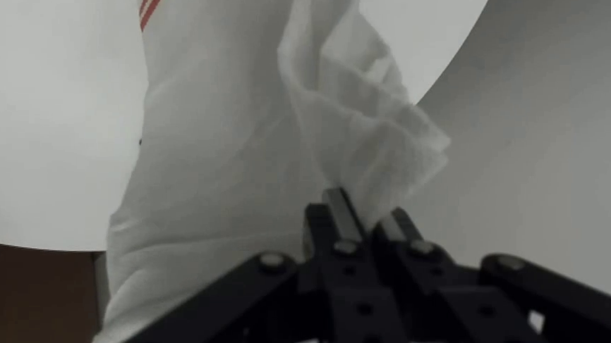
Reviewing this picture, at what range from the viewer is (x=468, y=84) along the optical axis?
1.117 meters

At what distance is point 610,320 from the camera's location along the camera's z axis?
0.111 m

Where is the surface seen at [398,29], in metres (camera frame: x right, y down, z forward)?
(0.123, -0.190, 0.704)

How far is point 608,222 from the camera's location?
888 millimetres

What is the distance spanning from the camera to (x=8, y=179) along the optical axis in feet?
2.165

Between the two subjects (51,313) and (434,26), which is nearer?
(434,26)

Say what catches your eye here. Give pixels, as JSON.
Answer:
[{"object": "towel", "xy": [219, 110]}]

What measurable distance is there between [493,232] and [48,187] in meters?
0.767

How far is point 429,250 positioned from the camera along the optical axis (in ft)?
0.437

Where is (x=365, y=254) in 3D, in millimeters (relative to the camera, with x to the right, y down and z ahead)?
(14, 20, 129)

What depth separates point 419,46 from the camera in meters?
0.737

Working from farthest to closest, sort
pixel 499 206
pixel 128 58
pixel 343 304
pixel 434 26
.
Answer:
pixel 499 206 → pixel 434 26 → pixel 128 58 → pixel 343 304

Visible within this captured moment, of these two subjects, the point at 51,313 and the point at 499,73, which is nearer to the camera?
the point at 499,73

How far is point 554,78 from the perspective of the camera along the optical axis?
3.334 feet

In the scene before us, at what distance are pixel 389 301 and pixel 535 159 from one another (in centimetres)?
97.3

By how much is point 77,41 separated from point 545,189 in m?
0.809

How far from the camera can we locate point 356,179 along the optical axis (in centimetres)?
16.7

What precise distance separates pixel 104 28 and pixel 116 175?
236 millimetres
